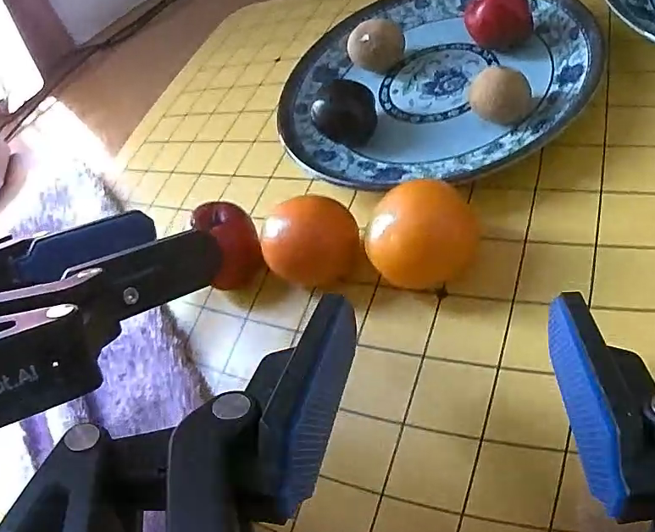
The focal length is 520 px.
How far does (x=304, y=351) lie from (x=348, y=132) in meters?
0.127

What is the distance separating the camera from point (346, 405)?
16.0 centimetres

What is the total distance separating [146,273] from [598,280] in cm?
13.6

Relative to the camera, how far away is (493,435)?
0.135 metres

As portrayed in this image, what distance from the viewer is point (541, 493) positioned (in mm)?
120

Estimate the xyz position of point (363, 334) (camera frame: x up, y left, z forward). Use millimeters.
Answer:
(-22, -11, 170)

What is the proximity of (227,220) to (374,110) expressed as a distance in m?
0.074

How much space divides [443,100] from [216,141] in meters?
0.126

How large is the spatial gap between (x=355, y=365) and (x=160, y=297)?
6.4 centimetres

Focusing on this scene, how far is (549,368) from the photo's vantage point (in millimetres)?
137

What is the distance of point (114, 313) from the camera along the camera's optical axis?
0.454 feet

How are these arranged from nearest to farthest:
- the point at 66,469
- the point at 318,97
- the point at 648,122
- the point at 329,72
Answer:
the point at 66,469 < the point at 648,122 < the point at 318,97 < the point at 329,72

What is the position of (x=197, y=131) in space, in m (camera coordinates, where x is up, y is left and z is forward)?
(0.072, 0.076, 0.284)

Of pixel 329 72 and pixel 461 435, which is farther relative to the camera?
pixel 329 72

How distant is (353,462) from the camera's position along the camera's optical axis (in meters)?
0.148

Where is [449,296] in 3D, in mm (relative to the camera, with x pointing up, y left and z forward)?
(-10, -39, 164)

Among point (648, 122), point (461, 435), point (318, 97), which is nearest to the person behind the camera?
point (461, 435)

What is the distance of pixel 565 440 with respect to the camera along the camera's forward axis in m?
0.125

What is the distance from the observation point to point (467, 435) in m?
0.138

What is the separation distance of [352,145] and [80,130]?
0.269 m

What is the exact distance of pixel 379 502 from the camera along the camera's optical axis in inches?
5.46

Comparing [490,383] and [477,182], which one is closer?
[490,383]

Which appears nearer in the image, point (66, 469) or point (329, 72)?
point (66, 469)
